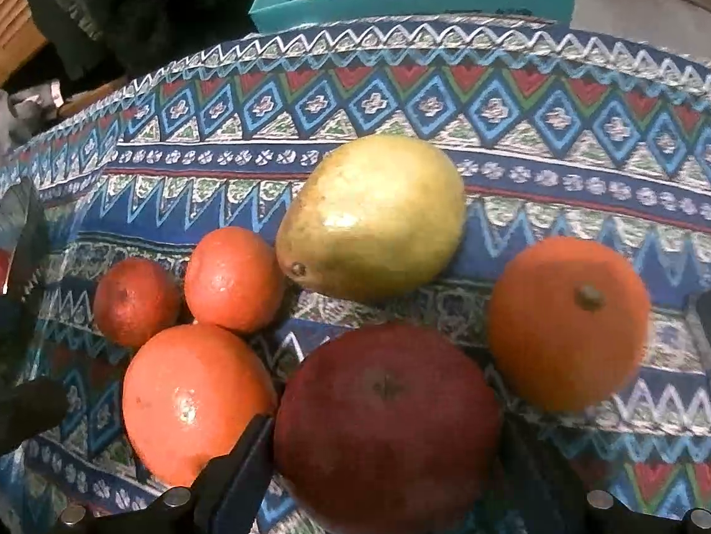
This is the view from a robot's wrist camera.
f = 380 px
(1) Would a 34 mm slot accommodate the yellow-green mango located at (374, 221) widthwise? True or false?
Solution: false
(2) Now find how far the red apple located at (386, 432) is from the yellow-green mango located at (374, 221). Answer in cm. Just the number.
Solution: 7
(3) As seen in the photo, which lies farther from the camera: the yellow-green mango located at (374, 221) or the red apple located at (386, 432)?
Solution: yellow-green mango
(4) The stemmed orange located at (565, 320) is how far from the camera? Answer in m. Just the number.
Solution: 0.11
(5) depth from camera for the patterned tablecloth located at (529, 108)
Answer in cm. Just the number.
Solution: 18
